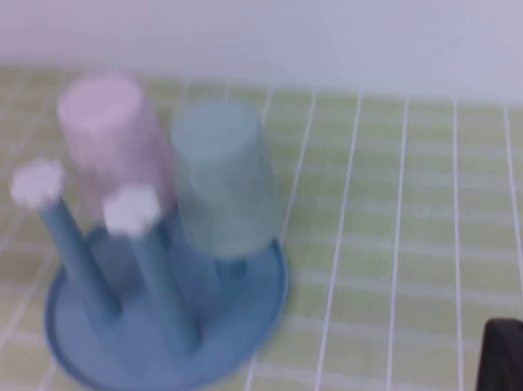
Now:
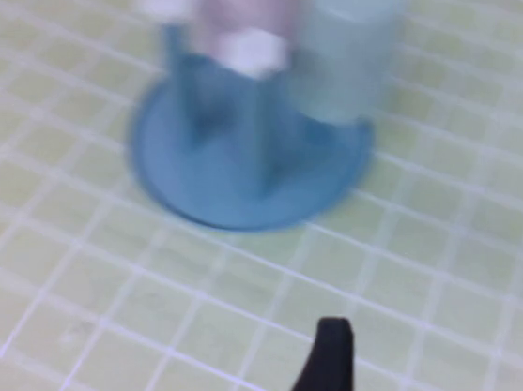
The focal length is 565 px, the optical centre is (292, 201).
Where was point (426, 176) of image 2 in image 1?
[349, 282]
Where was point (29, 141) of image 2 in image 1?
out of view
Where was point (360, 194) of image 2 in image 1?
[289, 316]
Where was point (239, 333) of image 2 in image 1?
out of view
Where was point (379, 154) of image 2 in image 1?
[300, 272]
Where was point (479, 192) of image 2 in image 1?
[401, 285]
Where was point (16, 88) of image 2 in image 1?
out of view
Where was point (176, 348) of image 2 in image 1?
out of view
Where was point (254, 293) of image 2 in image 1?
out of view
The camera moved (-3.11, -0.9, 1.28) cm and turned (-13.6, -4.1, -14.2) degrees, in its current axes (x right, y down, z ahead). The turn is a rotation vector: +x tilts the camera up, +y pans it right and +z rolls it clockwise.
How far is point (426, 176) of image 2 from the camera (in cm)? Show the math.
Match in image 1: (349, 282)
Lens distortion: small
Without the rotation = (349, 282) rotated by (13.6, 4.1, 14.2) degrees = (384, 165)
Parallax in x = 384 − 426 = -42 px
Pixels from centre = 384 − 292 = 92 px
Depth = (focal length × move right − pixels from centre × move ahead) ÷ parallax = (565 × (-3.11) − 92 × 1.28) ÷ (-42) = (-1757.15 − 117.76) ÷ (-42) = -1874.91 ÷ (-42) = 44.6 cm
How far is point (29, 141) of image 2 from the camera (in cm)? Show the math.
Match in image 1: out of view, so can't triangulate
Estimated depth ≈ 44.5 cm
